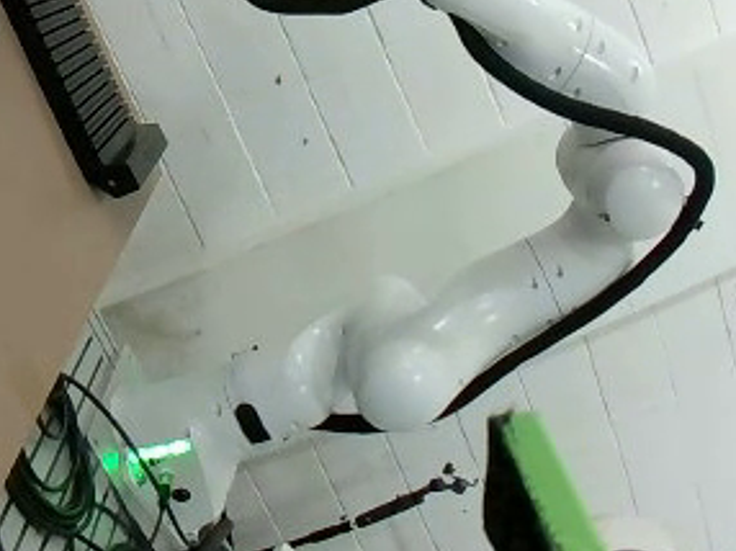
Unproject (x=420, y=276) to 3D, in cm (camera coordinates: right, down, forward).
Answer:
(12.4, 0.4, 218.0)

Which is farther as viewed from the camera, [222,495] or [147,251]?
[147,251]

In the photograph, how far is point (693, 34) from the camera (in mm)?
2063

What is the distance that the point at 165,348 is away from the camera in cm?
224.2

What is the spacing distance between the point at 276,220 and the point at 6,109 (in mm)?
1427

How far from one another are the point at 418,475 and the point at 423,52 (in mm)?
1113

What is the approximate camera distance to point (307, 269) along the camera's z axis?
2.174 m

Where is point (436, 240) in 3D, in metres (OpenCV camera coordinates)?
(0.159, -0.079, 2.151)

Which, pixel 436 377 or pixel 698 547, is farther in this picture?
pixel 698 547

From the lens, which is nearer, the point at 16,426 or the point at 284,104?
the point at 16,426

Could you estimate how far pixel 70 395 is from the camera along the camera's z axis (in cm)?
97.3

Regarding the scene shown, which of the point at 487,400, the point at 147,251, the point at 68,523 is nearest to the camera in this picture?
the point at 68,523

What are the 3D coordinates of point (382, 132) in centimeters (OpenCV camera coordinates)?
(3.4, -32.2, 209.3)

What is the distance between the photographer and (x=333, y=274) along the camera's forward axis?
217.7 cm

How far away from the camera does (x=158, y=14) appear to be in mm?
1987

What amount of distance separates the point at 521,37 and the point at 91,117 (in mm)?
432

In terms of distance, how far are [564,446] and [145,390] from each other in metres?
1.648

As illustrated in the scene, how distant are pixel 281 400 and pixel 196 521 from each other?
193mm

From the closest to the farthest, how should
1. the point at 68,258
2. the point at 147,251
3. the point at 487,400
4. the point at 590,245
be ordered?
the point at 68,258
the point at 590,245
the point at 147,251
the point at 487,400

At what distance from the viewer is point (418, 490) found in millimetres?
2275

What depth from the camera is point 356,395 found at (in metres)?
1.040

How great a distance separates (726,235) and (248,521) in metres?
1.449

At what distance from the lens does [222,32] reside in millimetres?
2006
